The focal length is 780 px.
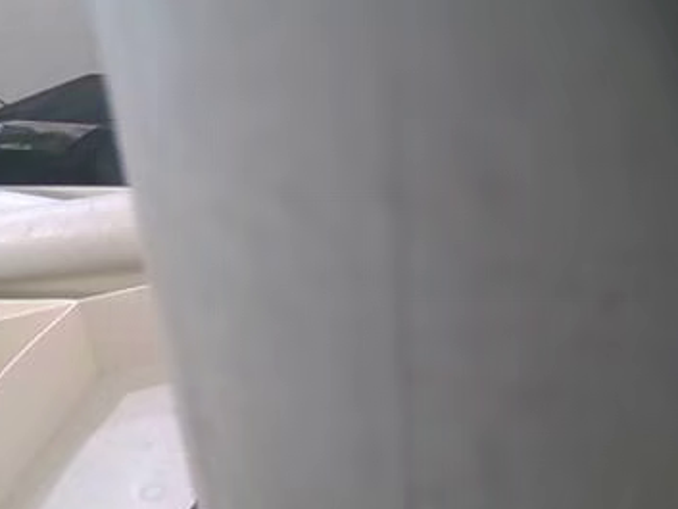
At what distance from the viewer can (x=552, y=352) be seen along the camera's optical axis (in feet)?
0.164

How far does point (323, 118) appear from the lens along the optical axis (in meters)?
0.048

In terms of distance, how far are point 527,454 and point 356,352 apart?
0.014m

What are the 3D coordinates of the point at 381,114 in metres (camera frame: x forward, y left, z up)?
(0.047, -0.003, 0.008)

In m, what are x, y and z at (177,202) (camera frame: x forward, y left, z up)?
(0.056, 0.011, 0.003)

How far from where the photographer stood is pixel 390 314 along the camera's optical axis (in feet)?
0.169

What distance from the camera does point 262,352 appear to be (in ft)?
0.184

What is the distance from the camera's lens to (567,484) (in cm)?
5.3

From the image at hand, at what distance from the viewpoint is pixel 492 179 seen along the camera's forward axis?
0.047 m

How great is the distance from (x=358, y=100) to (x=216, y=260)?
16mm

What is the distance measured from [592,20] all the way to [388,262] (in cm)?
1.9

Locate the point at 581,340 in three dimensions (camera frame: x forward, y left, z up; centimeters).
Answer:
(5.0, -1.6, -0.6)

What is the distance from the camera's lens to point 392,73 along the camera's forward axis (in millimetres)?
46

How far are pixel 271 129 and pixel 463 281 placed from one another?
0.015 meters

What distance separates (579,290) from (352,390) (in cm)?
1.7

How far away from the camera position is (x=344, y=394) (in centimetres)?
5.4

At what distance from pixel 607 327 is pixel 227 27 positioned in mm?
30

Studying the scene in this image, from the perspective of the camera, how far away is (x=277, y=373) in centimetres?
5.6
